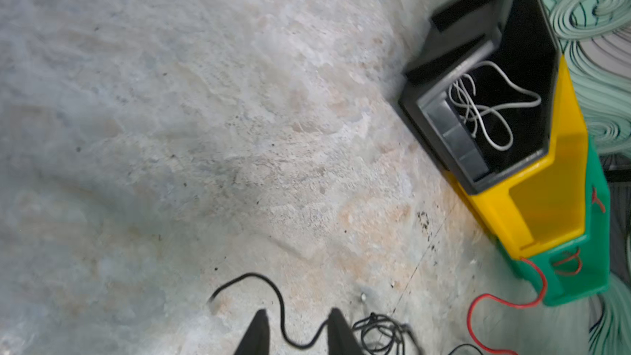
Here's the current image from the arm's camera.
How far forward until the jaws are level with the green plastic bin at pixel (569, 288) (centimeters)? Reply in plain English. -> To be level with the green plastic bin at pixel (569, 288), the gripper must still advance 16.2 centimeters.
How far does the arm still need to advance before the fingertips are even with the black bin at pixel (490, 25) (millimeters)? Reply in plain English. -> The fingertips would draw level with the black bin at pixel (490, 25) after a forward move of 144 millimeters.
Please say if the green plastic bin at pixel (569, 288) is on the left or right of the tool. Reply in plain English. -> The side of the gripper that the green plastic bin at pixel (569, 288) is on is the right.
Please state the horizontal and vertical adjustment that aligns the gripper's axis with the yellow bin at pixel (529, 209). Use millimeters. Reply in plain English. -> Aligning the claw with the yellow bin at pixel (529, 209) in the end effector's frame takes 288 millimeters to the right and 78 millimeters down.
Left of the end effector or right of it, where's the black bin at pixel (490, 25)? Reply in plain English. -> For alignment with the black bin at pixel (490, 25), the direction of travel is right.
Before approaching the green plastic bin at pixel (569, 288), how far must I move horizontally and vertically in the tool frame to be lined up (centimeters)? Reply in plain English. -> To line the gripper up with the green plastic bin at pixel (569, 288) in its own frame, it should move 36.1 centimeters to the right and 17.7 centimeters down.
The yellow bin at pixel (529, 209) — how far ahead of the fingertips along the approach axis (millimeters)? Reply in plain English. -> In the pointing direction, the distance still to close between the jaws and the yellow bin at pixel (529, 209) is 187 millimeters.
